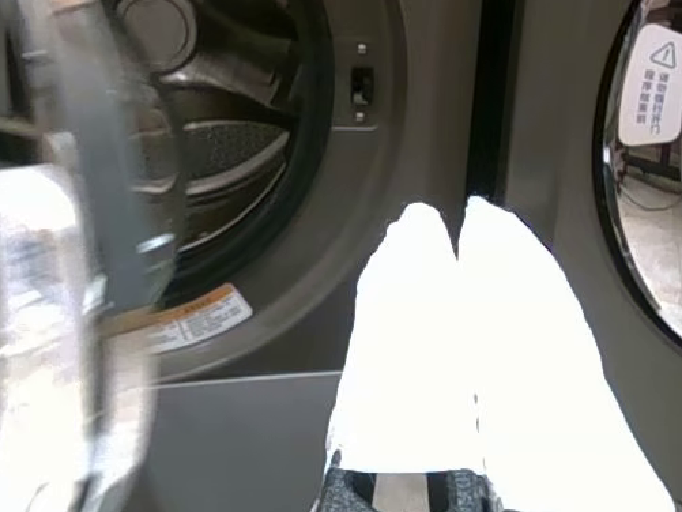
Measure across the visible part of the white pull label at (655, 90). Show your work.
Actual size: about 9.5 cm
Opposite edges: (643, 145), (669, 29)
Size in the image = sqrt((669 - 643)^2 + (145 - 29)^2) = 119 px
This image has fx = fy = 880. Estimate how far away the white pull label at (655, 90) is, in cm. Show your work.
Distance = focal length * actual size / size in the image = 880 * 9.5 / 119 = 70.3 cm
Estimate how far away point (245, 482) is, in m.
0.88
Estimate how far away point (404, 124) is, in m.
0.76
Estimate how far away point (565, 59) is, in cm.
71.9
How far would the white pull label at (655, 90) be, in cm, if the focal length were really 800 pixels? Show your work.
Distance = focal length * actual size / size in the image = 800 * 9.5 / 119 = 63.9 cm
